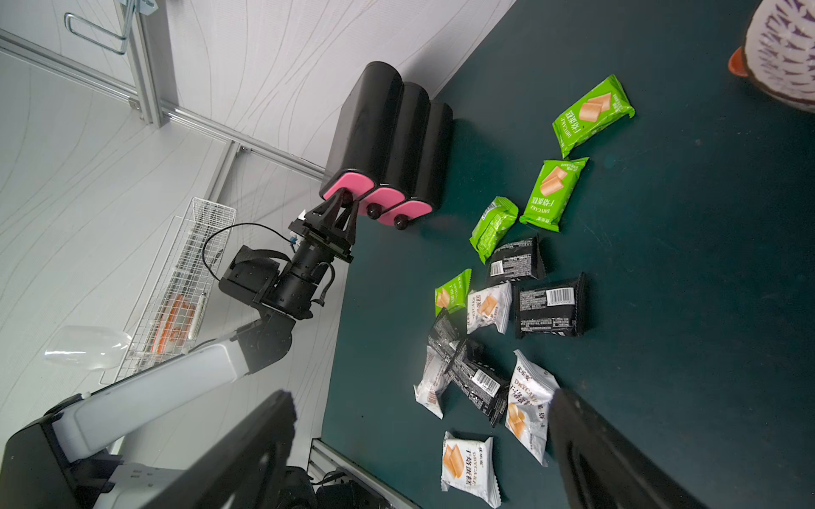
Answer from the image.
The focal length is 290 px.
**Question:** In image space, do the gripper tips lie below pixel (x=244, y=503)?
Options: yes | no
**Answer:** no

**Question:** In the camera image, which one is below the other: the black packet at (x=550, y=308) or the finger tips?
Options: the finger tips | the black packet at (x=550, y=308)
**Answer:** the finger tips

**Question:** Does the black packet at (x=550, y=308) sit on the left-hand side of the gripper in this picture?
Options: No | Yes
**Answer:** No

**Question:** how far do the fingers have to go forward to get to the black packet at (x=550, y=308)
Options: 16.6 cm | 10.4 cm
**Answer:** 16.6 cm

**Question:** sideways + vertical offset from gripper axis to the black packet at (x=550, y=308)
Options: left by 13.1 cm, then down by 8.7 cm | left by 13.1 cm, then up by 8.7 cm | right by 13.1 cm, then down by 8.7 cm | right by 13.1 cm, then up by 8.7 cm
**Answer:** right by 13.1 cm, then down by 8.7 cm

